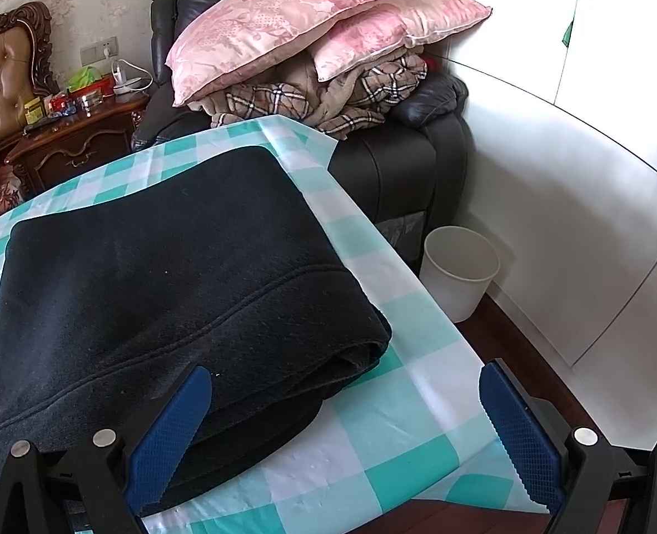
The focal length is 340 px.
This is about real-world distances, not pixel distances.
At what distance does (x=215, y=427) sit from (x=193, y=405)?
57 mm

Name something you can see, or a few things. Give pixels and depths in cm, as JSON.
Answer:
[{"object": "checked tablecloth", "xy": [401, 421], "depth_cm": 19.6}, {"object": "pants", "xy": [167, 292], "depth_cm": 19.5}]

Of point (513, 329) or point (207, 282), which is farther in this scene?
point (513, 329)

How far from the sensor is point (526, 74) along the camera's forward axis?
64.8 cm

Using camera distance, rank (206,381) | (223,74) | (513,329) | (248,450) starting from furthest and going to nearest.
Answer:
(513,329), (223,74), (248,450), (206,381)

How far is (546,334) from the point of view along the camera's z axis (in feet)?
2.75

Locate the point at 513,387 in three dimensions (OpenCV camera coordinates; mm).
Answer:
(52, 34, 82)

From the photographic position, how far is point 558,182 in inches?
26.91

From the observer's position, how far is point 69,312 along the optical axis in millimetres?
187

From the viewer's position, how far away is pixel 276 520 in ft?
0.50

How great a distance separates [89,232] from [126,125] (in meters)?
0.94

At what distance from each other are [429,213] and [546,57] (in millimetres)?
555

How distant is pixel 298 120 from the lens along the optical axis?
0.76 meters

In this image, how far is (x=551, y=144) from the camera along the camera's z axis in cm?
66.5

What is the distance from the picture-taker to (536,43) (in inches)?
22.75

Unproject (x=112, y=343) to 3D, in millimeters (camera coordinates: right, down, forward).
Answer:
(-126, 43, 167)

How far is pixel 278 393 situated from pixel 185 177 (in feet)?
0.67

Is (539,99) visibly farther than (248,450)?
Yes
